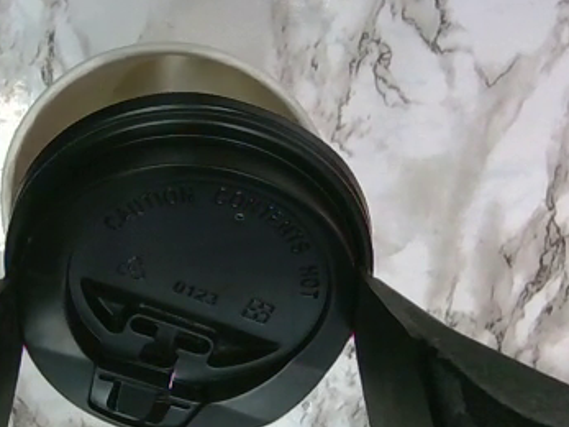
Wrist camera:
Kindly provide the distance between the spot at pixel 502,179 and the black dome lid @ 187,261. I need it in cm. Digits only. 20.0
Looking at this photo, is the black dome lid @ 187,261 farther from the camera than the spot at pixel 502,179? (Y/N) N
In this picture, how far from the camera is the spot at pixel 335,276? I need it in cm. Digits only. 14.5
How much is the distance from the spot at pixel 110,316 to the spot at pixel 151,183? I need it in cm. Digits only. 3.8
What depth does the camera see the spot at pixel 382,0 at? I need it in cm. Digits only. 26.5
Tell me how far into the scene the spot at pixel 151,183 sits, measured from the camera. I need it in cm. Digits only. 12.6
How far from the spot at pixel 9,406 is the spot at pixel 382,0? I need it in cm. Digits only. 21.1
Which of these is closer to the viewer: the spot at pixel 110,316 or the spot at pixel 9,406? spot at pixel 9,406
